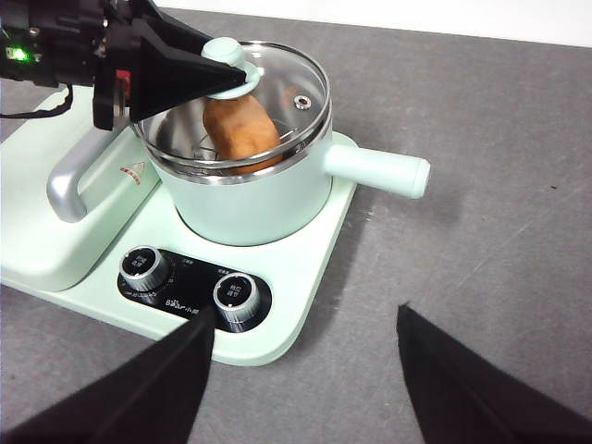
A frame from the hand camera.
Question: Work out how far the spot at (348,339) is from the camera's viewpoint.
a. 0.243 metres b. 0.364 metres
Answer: b

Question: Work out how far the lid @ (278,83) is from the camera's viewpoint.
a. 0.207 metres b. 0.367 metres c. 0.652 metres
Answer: b

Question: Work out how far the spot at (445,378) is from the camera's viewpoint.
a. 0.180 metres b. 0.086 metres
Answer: b

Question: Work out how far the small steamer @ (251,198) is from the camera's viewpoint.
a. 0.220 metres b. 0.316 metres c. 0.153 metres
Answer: b

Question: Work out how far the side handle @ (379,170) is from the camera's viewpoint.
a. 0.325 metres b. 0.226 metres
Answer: a

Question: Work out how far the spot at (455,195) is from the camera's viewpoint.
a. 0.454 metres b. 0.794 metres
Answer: a

